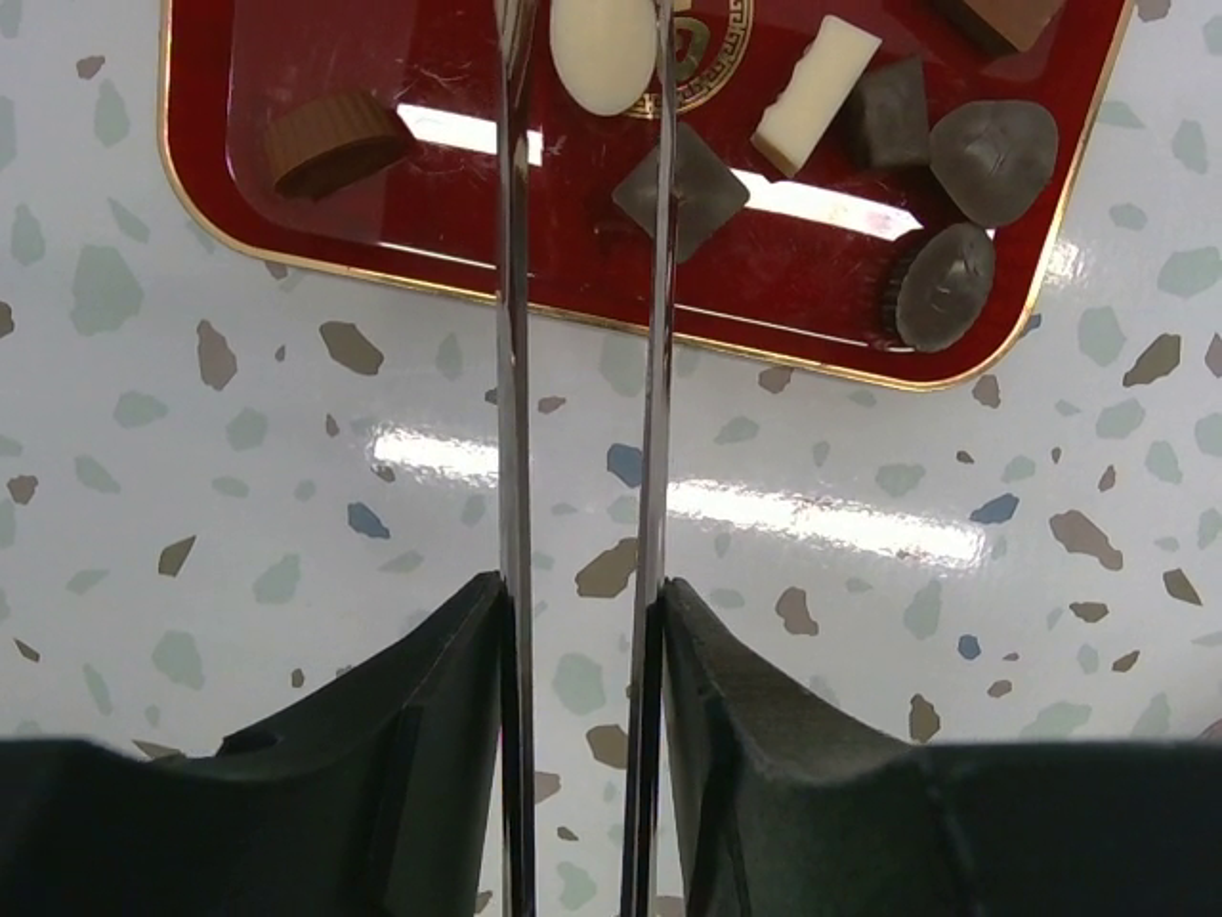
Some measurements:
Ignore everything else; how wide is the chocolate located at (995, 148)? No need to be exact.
3 centimeters
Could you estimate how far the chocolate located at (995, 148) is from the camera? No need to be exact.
19 centimeters
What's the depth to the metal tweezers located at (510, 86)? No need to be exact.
21 centimeters
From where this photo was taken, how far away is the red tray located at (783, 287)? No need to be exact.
22 centimeters
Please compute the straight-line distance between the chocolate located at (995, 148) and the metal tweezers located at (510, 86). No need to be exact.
13 centimeters
